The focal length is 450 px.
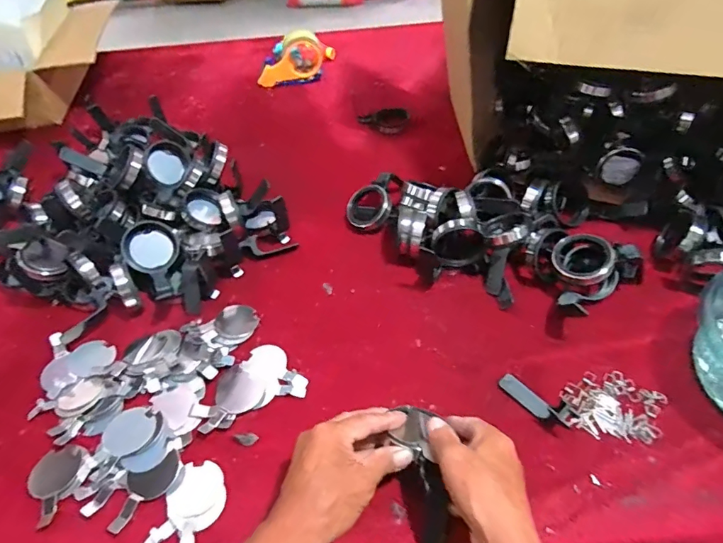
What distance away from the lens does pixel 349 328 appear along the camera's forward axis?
60.4cm

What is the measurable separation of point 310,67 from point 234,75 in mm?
215

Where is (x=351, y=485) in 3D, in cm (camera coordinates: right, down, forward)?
(-0.9, 18.5, 39.2)

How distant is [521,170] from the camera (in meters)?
0.740

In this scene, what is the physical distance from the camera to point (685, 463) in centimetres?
47.7

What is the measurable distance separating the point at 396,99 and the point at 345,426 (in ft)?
2.625

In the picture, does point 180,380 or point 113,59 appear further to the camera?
point 113,59

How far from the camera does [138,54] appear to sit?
1.244 meters

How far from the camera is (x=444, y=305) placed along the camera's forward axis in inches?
24.44

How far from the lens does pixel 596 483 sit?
18.06 inches

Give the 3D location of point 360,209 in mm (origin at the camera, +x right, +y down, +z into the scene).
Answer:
(-2, -101, 744)

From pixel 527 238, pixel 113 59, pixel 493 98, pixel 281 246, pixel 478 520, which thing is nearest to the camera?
pixel 478 520

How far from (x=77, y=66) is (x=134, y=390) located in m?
0.844

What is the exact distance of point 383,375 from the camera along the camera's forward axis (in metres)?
0.553

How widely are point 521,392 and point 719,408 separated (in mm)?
211

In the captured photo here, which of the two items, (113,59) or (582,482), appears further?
(113,59)

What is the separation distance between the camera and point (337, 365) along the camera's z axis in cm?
56.4

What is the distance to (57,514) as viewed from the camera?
46.9 centimetres

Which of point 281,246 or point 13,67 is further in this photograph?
point 13,67

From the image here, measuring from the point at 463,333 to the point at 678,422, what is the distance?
0.249m

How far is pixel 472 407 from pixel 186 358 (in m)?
0.359

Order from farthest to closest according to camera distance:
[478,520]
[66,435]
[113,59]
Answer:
[113,59]
[66,435]
[478,520]

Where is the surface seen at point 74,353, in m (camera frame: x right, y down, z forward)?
(-0.380, 0.108, 0.603)
